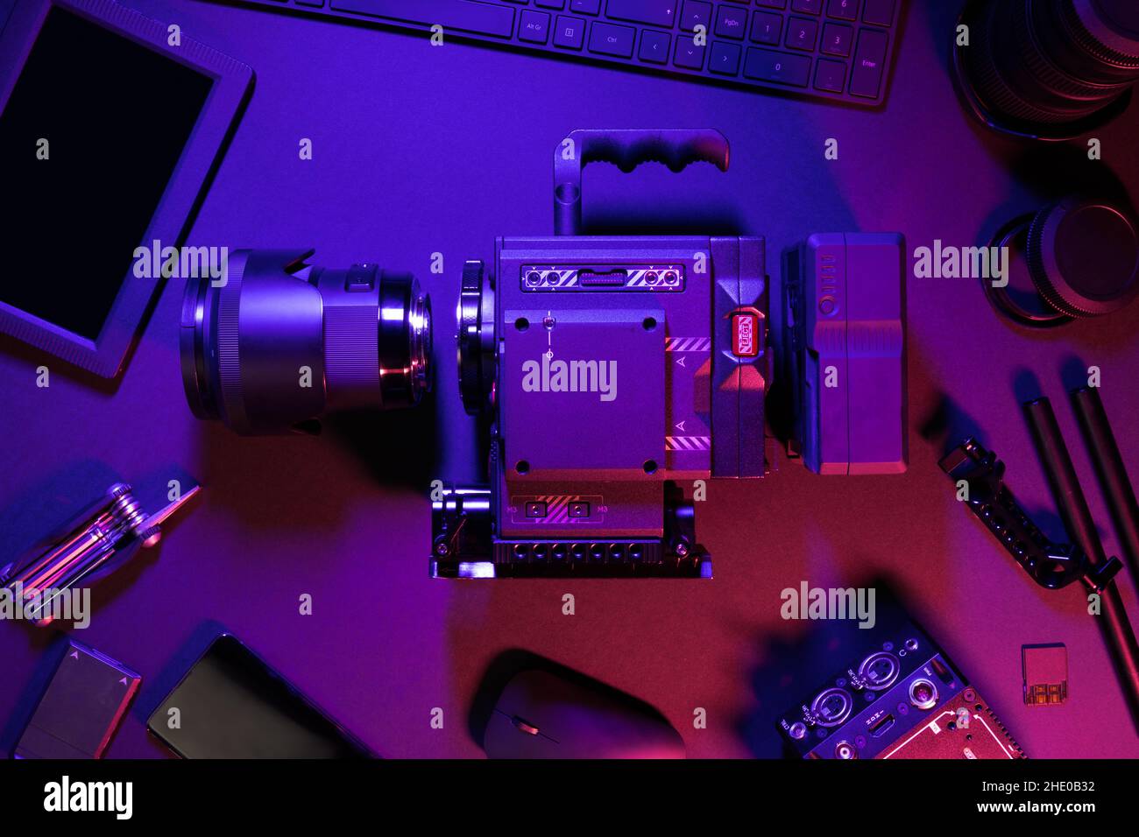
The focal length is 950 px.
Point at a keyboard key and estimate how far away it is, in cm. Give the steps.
Location: (777, 67)
Endpoints: (745, 61), (810, 73)
Size in pixels = sqrt((810 - 745)^2 + (73 - 61)^2) = 66 px
Real size: about 3.6 cm
Depth = focal length * real size / size in pixels = 950 * 3.6 / 66 = 51.8 cm
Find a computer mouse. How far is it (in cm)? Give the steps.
Location: (574, 720)
Endpoints: (492, 712), (679, 735)
Size in pixels = sqrt((679 - 492)^2 + (735 - 712)^2) = 188 px
Real size: about 10.0 cm
Depth = focal length * real size / size in pixels = 950 * 10.0 / 188 = 50.5 cm
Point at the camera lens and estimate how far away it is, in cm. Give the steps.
Location: (300, 341)
Endpoints: (182, 348), (428, 335)
Size in pixels = sqrt((428 - 182)^2 + (348 - 335)^2) = 246 px
Real size: about 11.7 cm
Depth = focal length * real size / size in pixels = 950 * 11.7 / 246 = 45.2 cm
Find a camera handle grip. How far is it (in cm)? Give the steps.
Location: (626, 161)
Endpoints: (554, 181), (720, 133)
Size in pixels = sqrt((720 - 554)^2 + (181 - 133)^2) = 173 px
Real size: about 8.5 cm
Depth = focal length * real size / size in pixels = 950 * 8.5 / 173 = 46.7 cm
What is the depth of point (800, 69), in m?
0.52
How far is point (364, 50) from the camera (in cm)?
52.4
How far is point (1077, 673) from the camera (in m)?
0.53
